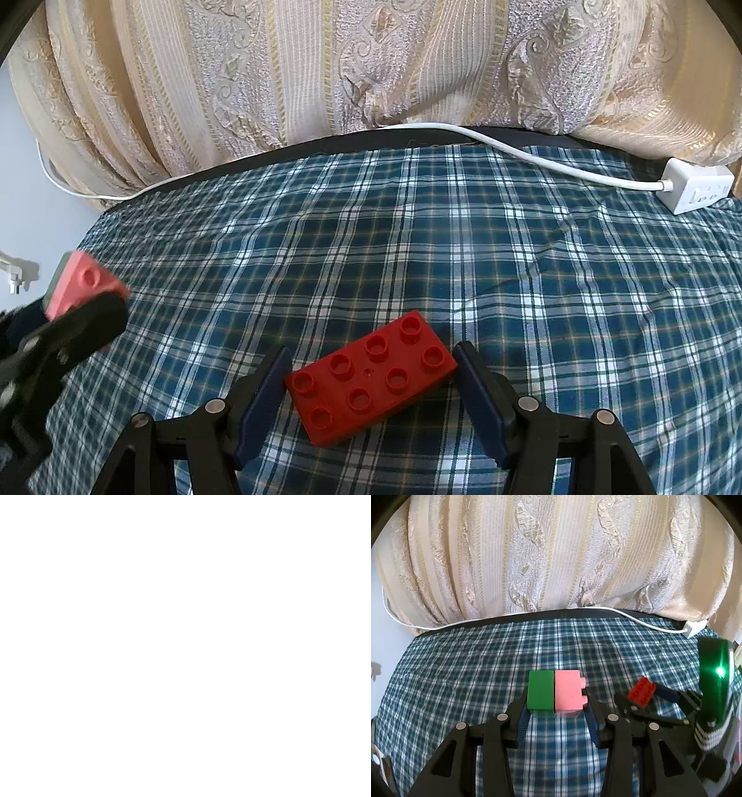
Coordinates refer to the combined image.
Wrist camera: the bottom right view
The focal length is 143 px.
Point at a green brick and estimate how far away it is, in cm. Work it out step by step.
Position in the image: (540, 690)
Edge pixels: (527, 690), (554, 690)
Size in the image = 554 - 527 = 27 px
True size ~ 1.9 cm
Distance from the camera = focal length * true size / size in the image = 143 * 1.9 / 27 = 10.1 cm
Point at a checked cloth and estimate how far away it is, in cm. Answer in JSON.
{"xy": [463, 671], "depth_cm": 23.6}
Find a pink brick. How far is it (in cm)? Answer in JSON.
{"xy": [568, 691], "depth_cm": 9.9}
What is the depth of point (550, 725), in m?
0.170
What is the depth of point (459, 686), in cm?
21.1
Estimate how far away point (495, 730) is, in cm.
6.3
